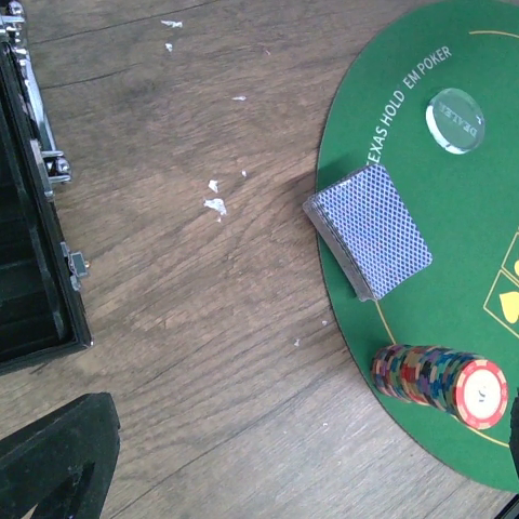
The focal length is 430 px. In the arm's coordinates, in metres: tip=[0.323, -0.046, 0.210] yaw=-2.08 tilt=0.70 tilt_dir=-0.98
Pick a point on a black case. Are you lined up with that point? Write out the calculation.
Black case: at (20, 267)
Going straight down, the gripper lands at: (207, 367)
Gap right in the picture ≈ -0.106 m
Gap up in the picture ≈ 0.057 m
Picture right, in the arm's axes = (cos(yaw), sin(yaw)) = (cos(-2.08), sin(-2.08)) = (-0.487, -0.873)
Picture up, in the arm's axes = (-sin(yaw), cos(yaw)) = (0.873, -0.487)
Move = gap right * picture right + gap up * picture up = -0.106 * (-0.487, -0.873) + 0.057 * (0.873, -0.487) = (0.101, 0.065) m
New position = tip + move = (0.323, -0.046) + (0.101, 0.065) = (0.424, 0.019) m
Length of the move = sqrt(0.101^2 + 0.065^2) = 0.120 m
Lined up (within 0.02 m)? 0.120 >= 0.02, so no
